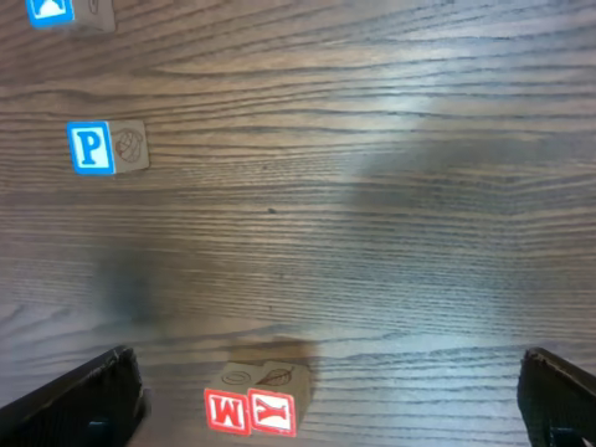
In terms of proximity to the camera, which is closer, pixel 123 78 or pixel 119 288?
pixel 123 78

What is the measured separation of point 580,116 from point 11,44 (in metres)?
0.340

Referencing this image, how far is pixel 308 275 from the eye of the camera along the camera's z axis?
24.6cm

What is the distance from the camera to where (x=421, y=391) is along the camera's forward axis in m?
0.240

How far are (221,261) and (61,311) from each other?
0.512 feet

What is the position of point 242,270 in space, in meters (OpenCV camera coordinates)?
(-0.035, 0.030, 0.261)

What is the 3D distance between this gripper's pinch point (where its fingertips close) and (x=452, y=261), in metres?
0.142

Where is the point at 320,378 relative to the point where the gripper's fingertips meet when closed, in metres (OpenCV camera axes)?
(0.009, 0.066, 0.167)

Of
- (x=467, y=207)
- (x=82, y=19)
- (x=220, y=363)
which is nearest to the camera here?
(x=467, y=207)

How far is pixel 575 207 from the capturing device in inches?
7.33

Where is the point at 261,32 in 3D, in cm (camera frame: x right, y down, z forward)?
(-1.9, -10.2, 21.7)

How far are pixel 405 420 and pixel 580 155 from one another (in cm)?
18.3

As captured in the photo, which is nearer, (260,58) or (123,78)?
(260,58)

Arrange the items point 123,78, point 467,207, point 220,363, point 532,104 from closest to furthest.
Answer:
point 532,104, point 467,207, point 123,78, point 220,363

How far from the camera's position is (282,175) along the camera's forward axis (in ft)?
0.769

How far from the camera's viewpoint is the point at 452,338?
22.5 centimetres

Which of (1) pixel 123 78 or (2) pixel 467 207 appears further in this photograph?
(1) pixel 123 78

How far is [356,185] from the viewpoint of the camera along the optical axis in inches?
8.68

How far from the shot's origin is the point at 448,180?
0.667 ft

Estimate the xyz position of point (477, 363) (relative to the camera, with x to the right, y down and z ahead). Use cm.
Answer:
(10.3, 8.0, 22.3)

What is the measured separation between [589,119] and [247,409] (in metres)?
0.243

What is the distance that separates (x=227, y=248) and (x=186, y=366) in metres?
0.103

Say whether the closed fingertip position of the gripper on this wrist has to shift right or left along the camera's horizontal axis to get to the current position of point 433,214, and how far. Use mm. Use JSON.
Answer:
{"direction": "right", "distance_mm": 66}

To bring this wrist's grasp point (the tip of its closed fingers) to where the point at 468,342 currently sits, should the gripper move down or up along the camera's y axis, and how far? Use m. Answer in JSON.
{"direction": "down", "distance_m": 0.033}

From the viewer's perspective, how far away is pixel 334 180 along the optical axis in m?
0.224

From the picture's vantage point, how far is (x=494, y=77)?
0.184 meters

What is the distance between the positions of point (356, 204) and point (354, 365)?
4.09 inches
